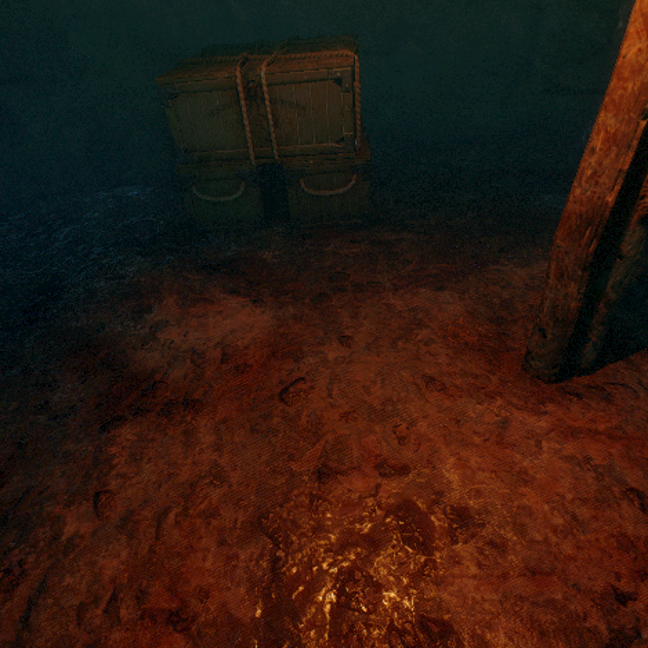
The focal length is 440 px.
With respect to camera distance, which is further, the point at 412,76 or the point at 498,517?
the point at 412,76

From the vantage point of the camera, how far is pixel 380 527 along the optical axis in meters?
2.42

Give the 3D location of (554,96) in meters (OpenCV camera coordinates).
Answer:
(3.45, -3.39, 7.09)

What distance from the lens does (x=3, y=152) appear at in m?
7.36

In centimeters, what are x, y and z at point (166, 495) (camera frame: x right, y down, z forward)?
(-97, 106, 261)

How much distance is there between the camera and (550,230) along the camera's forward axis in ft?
16.4

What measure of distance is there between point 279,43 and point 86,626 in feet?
20.4

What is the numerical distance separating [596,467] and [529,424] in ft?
1.38

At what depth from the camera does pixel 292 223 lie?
5.47m

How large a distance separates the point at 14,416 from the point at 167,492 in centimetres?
169

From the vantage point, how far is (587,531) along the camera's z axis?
2.31 meters

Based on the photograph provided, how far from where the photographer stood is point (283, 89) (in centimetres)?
467

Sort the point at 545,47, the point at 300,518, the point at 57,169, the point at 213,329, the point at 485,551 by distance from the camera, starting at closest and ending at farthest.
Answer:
the point at 485,551 → the point at 300,518 → the point at 213,329 → the point at 545,47 → the point at 57,169

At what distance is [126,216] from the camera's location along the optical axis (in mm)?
6391

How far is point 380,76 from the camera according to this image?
793cm

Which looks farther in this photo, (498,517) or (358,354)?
(358,354)

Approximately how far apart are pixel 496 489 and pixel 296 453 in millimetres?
1224

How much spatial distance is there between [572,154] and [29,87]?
8171mm

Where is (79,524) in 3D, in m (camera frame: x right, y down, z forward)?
(-1.42, 1.16, 2.42)

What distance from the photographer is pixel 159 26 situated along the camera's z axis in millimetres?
7780

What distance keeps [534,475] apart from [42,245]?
6.39m

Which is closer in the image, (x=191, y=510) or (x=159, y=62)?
(x=191, y=510)

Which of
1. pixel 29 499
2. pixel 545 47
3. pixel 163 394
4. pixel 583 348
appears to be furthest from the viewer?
pixel 545 47
